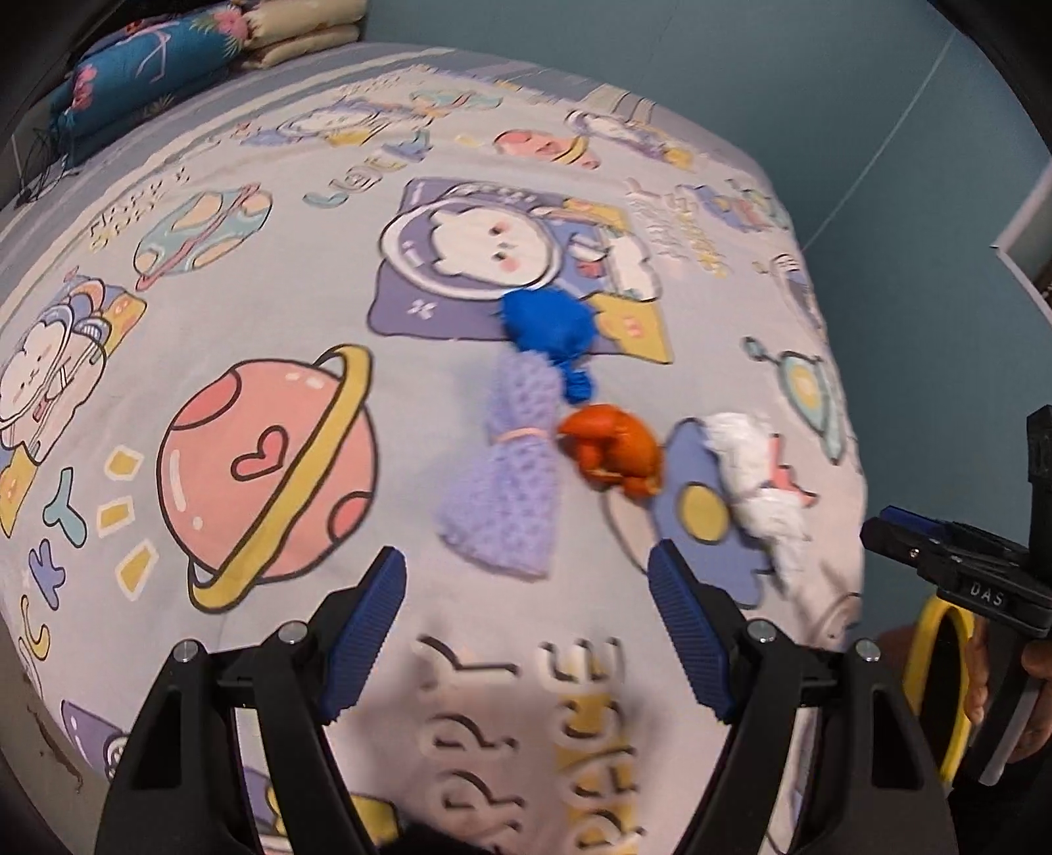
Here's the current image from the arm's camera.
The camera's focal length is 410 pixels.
How is the orange wad positioned relative to the camera? Give its x, y, z in cm, where the axes are x right, y down, z forward.
5.3, 0.5, 23.4
